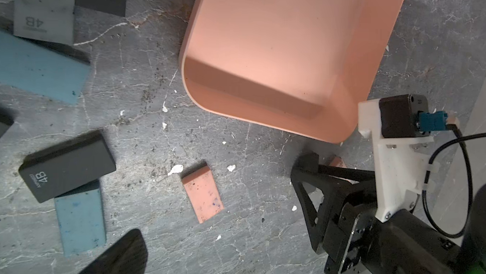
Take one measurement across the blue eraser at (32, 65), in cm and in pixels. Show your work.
True size: about 2.4 cm
Edges: (24, 89), (39, 45)
Size in the image = sqrt((39 - 24)^2 + (89 - 45)^2) = 46 px
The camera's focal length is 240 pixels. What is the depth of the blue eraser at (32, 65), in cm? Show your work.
Distance from the camera = focal length * true size / size in the image = 240 * 2.4 / 46 = 12.5 cm
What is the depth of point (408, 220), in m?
0.176
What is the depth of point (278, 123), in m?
0.202
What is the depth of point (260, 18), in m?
0.203
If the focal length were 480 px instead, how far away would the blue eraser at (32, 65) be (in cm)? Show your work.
Distance from the camera = focal length * true size / size in the image = 480 * 2.4 / 46 = 25.0 cm
